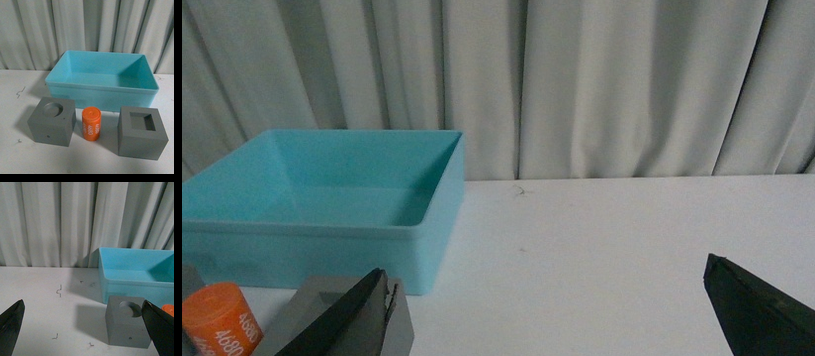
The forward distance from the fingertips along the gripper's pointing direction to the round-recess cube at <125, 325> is 12.8 centimetres.
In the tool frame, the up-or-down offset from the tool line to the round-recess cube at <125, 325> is 18.1 centimetres down.
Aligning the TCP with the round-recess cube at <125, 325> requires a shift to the right.
